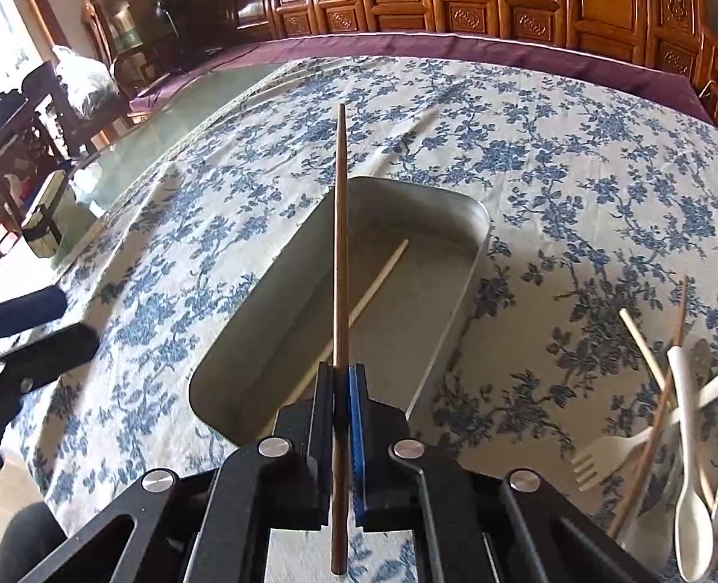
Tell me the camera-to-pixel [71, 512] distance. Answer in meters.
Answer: 0.194
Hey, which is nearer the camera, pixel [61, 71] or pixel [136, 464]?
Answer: pixel [136, 464]
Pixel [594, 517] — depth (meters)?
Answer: 0.153
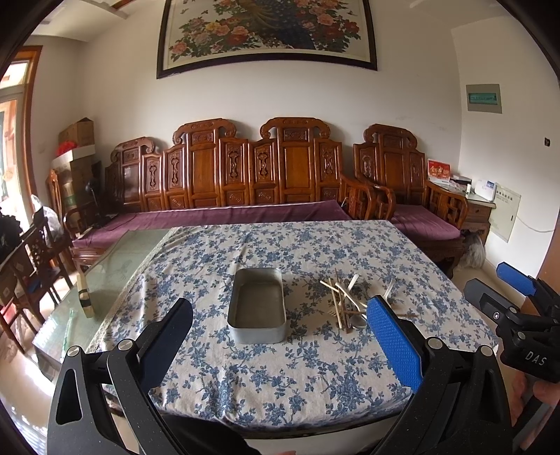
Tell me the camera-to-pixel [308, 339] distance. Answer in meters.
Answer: 0.423
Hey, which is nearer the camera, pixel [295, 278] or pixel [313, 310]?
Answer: pixel [313, 310]
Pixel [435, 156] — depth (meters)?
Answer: 1.504
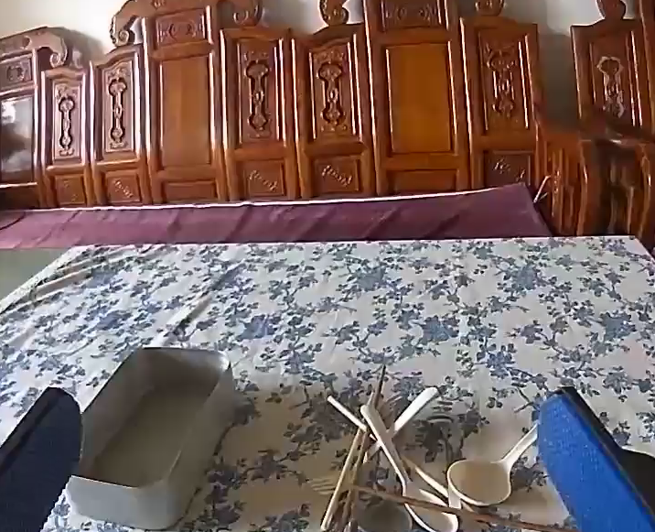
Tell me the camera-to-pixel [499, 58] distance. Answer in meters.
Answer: 1.431
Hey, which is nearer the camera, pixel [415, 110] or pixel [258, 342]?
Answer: pixel [258, 342]
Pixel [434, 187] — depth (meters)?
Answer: 1.537
